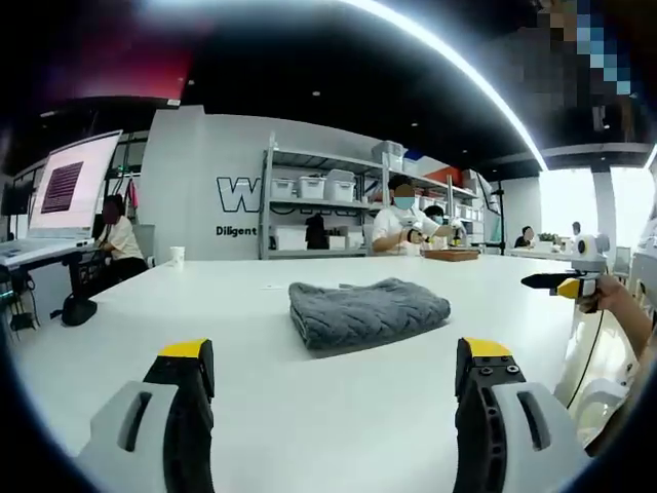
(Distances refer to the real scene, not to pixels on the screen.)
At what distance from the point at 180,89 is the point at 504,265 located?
4.944ft

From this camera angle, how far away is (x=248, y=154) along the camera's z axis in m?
2.594

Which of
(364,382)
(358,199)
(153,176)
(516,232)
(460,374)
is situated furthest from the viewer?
(516,232)

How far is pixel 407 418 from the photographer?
12.8cm

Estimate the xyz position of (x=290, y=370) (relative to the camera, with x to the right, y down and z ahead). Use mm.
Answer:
(-45, 133, 203)

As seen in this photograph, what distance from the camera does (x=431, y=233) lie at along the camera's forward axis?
1623 millimetres

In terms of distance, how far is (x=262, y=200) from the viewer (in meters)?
2.658

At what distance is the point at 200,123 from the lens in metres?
2.128

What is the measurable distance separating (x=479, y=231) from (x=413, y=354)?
4.766 metres

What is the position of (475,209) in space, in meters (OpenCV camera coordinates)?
(3.038, -0.783, 3.846)

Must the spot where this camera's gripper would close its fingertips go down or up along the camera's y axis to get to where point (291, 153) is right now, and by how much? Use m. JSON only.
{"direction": "up", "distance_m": 1.106}

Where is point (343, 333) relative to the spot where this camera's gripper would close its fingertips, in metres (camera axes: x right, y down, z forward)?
(0.016, 0.056, 0.126)

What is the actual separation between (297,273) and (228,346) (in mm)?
531

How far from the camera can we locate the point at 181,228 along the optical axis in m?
2.174

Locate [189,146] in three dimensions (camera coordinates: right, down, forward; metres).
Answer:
(-1.804, -1.257, 2.104)

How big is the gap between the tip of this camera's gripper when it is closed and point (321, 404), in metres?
0.091

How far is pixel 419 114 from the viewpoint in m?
2.656

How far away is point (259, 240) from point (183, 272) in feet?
6.810

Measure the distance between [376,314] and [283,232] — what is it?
2.251m

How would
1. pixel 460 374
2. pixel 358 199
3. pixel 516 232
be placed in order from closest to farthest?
1. pixel 460 374
2. pixel 358 199
3. pixel 516 232

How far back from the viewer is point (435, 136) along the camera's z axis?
318.2cm

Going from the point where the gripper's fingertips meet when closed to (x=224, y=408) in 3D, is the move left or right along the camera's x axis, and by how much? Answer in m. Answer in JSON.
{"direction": "left", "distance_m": 0.088}

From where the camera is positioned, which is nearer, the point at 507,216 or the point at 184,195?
the point at 184,195

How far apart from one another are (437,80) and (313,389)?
3.042m

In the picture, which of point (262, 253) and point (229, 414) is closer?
point (229, 414)

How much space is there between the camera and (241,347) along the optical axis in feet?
0.776
